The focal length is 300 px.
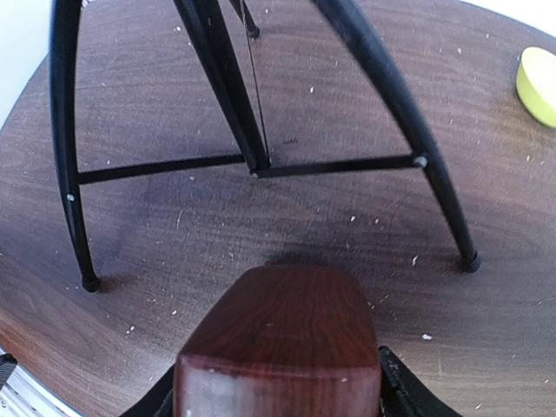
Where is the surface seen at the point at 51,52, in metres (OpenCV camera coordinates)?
(-0.092, -0.062, 0.081)

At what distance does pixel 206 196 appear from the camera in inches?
10.94

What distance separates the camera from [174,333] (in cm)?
23.8

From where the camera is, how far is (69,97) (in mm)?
101

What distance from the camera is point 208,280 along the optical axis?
0.25 m

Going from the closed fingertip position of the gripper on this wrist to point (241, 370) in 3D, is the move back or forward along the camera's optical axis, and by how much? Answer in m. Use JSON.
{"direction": "back", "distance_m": 0.038}

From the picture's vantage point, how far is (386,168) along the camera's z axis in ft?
0.48

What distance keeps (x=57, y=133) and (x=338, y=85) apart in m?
0.28

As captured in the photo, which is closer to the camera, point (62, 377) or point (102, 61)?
point (62, 377)

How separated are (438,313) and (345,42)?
22.8 cm

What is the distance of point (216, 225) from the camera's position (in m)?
0.27

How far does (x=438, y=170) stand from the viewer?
13.2 cm

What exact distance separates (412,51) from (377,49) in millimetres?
299

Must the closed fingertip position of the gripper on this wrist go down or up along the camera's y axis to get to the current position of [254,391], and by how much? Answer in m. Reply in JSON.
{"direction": "up", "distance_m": 0.016}

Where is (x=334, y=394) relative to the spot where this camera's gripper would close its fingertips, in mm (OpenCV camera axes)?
(9, -15, -40)

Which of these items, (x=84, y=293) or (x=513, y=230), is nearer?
(x=513, y=230)

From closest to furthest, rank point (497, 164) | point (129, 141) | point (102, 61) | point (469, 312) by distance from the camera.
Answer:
point (469, 312), point (497, 164), point (129, 141), point (102, 61)

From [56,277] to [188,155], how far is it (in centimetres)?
21.7

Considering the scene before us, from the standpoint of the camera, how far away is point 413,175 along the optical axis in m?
0.26

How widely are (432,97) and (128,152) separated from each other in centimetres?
35.7

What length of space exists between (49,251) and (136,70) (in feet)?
0.90

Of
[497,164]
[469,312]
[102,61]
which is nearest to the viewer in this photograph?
[469,312]

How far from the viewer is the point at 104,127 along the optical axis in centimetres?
32.9

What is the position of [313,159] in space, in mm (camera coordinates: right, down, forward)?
(29, -45, 279)

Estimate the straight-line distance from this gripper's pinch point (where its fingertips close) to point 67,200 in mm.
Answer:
154

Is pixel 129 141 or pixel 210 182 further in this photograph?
pixel 129 141

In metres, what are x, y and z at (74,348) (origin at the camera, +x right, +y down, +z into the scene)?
(-0.226, 0.154, 0.238)
